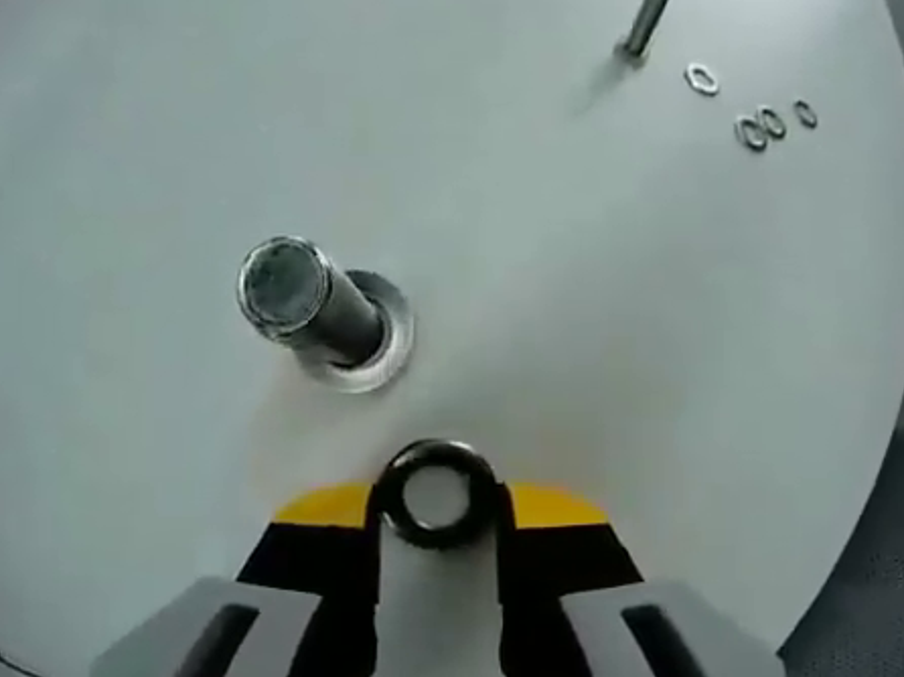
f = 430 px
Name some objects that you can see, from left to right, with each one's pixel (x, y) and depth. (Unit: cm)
long metal bolt: [290, 292]; 7.3 cm
silver washer: [396, 347]; 13.1 cm
small metal ring: [698, 76]; 16.1 cm
small metal ring: [748, 130]; 15.4 cm

